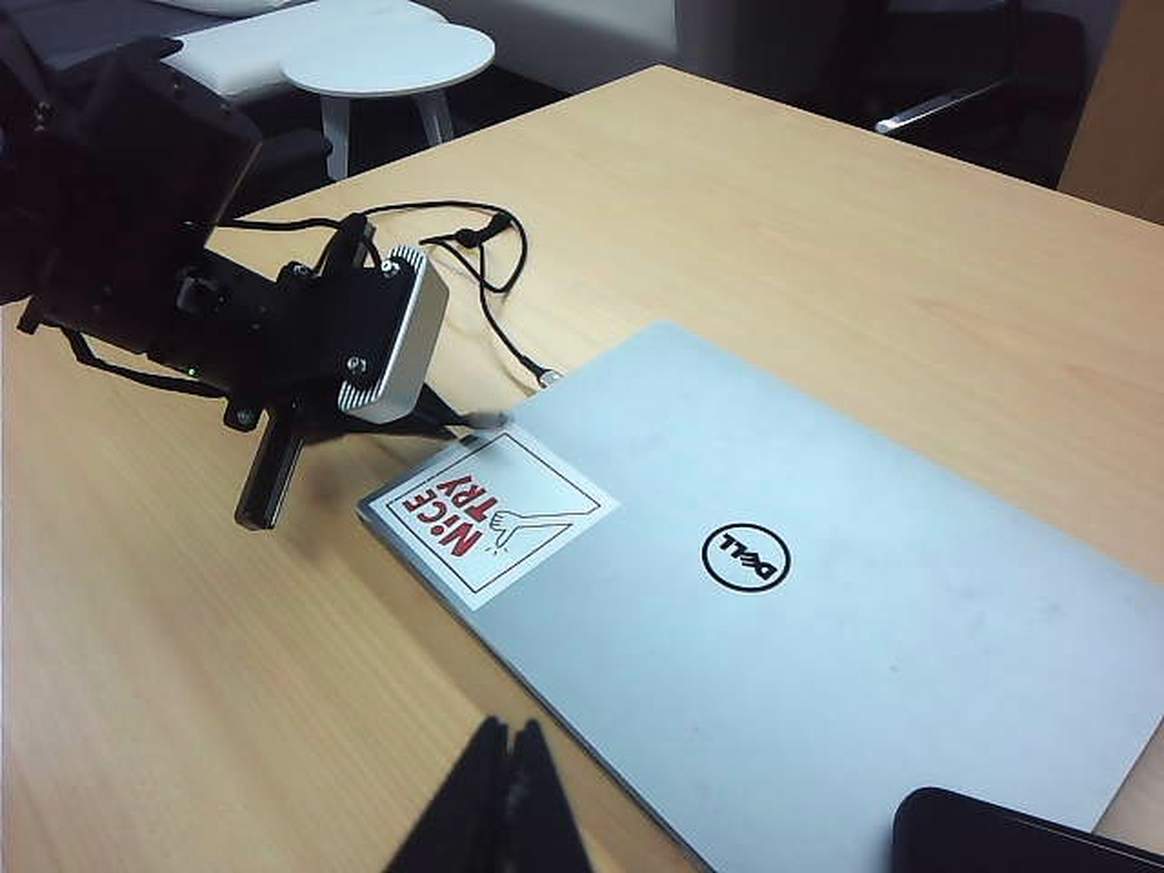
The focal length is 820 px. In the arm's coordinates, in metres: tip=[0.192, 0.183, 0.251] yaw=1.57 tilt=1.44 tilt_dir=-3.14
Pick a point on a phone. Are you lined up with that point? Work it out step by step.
Phone: pixel (1019, 835)
Going straight down, the gripper lands: below the image
Offset right in the image ~ 0.150 m
Offset up in the image ~ 0.082 m
Image right, in the arm's axes = (cos(yaw), sin(yaw)) = (cos(1.57), sin(1.57)) = (0.001, 1.000)
Image up, in the arm's axes = (-sin(yaw), cos(yaw)) = (-1.000, 0.001)
Move = offset right * image right + offset up * image up = 0.150 * (0.001, 1.000) + 0.082 * (-1.000, 0.001) = (-0.082, 0.150) m
Target = tip + move = (0.192, 0.183) + (-0.082, 0.150) = (0.110, 0.333) m
Length of the move = sqrt((-0.082)**2 + 0.150**2) = 0.171 m
Lined up (within 0.02 m)? 0.171 >= 0.02, so no
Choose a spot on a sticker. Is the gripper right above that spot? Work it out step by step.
Sticker: pixel (488, 515)
Going straight down, the gripper lands: below the image
Offset right in the image ~ -0.047 m
Offset up in the image ~ 0.238 m
Image right, in the arm's axes = (cos(yaw), sin(yaw)) = (cos(1.57), sin(1.57)) = (0.001, 1.000)
Image up, in the arm's axes = (-sin(yaw), cos(yaw)) = (-1.000, 0.001)
Move = offset right * image right + offset up * image up = -0.047 * (0.001, 1.000) + 0.238 * (-1.000, 0.001) = (-0.238, -0.047) m
Target = tip + move = (0.192, 0.183) + (-0.238, -0.047) = (-0.046, 0.136) m
Length of the move = sqrt((-0.238)**2 + (-0.047)**2) = 0.243 m
Lined up (within 0.02 m)? 0.243 >= 0.02, so no
